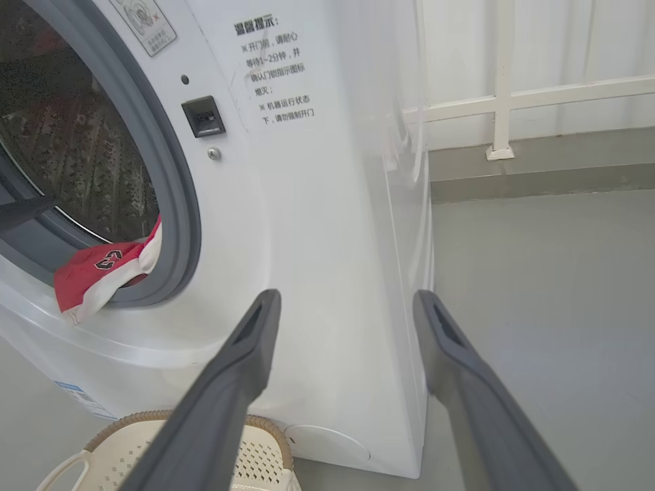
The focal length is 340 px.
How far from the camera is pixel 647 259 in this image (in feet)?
1.950

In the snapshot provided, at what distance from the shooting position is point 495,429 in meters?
0.058

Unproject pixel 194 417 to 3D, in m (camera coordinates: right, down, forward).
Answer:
(-0.024, 0.032, 0.061)

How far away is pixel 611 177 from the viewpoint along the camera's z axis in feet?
2.509

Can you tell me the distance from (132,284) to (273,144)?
0.817ft

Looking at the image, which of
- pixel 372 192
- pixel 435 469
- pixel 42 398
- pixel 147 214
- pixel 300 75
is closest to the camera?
pixel 300 75

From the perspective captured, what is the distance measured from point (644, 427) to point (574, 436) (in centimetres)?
8.4

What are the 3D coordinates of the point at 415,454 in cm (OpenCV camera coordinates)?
(8.9, 21.0, 32.9)

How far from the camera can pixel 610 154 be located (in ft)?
2.578

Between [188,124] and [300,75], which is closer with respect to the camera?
[300,75]

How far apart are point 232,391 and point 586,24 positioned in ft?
3.312

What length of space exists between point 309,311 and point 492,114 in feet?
2.753

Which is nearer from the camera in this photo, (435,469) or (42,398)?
(435,469)

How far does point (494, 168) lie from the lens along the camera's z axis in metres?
0.851

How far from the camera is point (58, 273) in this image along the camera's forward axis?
1.141 ft

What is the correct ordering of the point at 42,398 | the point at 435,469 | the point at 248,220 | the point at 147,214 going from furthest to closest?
1. the point at 42,398
2. the point at 147,214
3. the point at 435,469
4. the point at 248,220

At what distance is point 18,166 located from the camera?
371 mm

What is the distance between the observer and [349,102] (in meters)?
0.153

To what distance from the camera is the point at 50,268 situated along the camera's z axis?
1.157ft

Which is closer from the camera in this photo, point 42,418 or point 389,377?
point 389,377

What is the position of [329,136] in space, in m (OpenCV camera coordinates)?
(0.001, -0.053, 0.162)

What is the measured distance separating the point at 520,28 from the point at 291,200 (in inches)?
33.57

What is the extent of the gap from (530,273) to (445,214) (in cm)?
28.5
